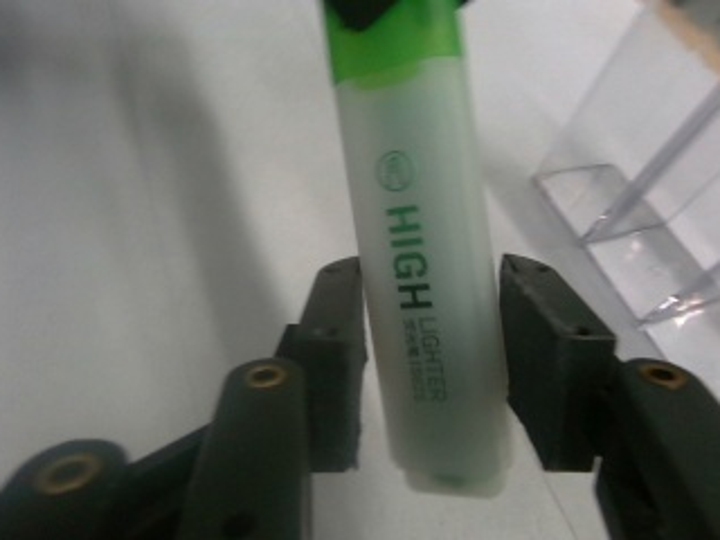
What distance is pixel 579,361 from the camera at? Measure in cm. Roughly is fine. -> 7 cm.
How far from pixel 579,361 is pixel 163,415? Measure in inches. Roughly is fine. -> 5 in.
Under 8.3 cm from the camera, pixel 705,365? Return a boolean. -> False
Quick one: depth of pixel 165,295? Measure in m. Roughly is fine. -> 0.16 m.
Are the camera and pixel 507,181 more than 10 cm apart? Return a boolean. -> True
